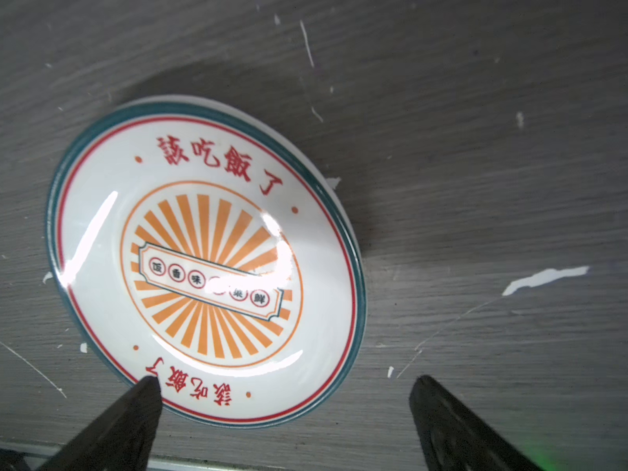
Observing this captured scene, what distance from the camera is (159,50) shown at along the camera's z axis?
11.7 cm

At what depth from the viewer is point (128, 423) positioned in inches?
2.77

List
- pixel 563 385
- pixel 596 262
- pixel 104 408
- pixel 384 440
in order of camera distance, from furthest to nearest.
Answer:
pixel 104 408, pixel 384 440, pixel 563 385, pixel 596 262

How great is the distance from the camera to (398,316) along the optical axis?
0.492 ft

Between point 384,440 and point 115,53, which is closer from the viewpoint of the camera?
point 115,53

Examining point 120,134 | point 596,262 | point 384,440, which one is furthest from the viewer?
point 384,440

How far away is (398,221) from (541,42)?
3.05 inches

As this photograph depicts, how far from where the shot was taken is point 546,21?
4.05 inches

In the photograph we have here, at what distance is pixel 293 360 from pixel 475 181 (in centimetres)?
12.0

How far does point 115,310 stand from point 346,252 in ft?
0.480

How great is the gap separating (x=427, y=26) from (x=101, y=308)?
0.214m

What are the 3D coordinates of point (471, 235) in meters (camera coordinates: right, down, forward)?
(0.073, 0.000, 0.131)

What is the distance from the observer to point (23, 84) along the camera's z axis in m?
0.127

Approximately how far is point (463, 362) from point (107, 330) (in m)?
0.213

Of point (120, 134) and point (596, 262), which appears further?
point (596, 262)

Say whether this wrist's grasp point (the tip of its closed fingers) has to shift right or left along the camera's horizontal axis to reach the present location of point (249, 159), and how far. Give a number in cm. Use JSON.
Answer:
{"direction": "left", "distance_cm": 1.9}

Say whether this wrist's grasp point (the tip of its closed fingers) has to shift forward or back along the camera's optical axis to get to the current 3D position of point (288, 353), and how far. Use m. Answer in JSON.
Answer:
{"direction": "forward", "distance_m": 0.048}

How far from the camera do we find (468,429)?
7.1cm

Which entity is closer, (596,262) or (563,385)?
(596,262)

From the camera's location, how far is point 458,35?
106 millimetres

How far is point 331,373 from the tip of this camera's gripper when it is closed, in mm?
47

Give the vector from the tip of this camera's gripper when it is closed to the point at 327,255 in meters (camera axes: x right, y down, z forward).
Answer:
(0.013, -0.043, 0.021)

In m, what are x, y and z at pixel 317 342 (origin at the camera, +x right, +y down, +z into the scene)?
(0.001, 0.050, 0.133)

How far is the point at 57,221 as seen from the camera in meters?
0.129

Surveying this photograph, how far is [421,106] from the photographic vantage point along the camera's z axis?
11.5 centimetres

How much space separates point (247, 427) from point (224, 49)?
0.198 meters

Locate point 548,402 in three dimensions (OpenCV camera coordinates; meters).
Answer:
(0.128, 0.086, 0.156)
